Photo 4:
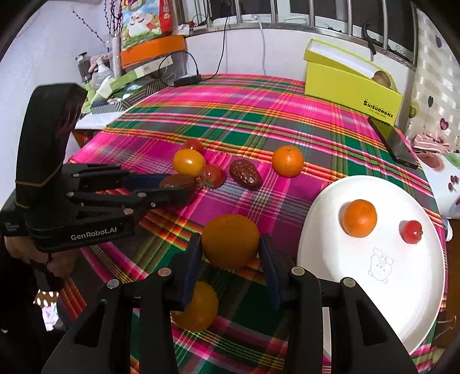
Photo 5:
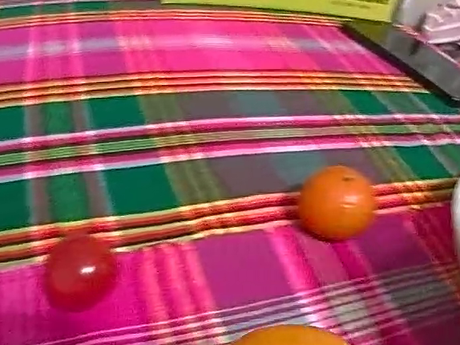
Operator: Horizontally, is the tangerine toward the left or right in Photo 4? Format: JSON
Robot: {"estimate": "right"}
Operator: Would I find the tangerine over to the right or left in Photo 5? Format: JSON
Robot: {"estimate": "right"}
